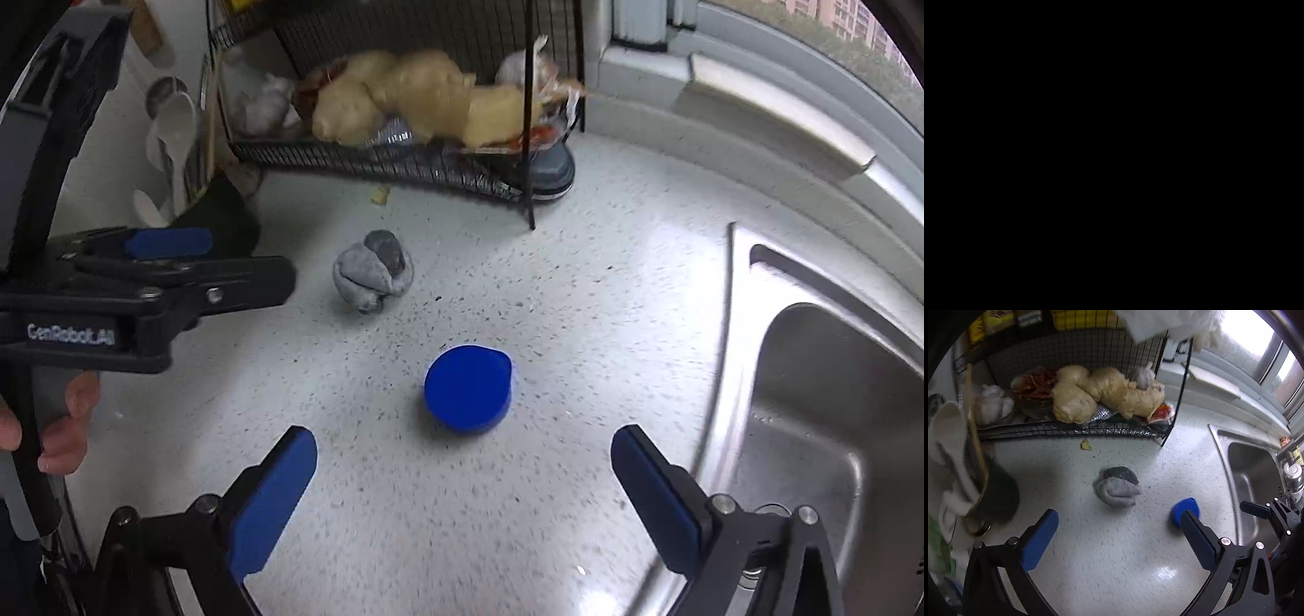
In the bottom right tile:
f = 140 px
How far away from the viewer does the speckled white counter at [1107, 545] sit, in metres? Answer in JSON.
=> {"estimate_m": 0.193}
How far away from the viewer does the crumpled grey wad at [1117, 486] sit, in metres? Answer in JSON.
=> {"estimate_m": 0.206}
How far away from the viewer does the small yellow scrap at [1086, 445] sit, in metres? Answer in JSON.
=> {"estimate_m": 0.255}
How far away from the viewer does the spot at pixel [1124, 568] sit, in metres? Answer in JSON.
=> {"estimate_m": 0.179}
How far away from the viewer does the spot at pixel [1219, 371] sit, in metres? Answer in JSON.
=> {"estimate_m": 0.259}
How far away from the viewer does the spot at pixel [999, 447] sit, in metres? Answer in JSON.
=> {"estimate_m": 0.242}
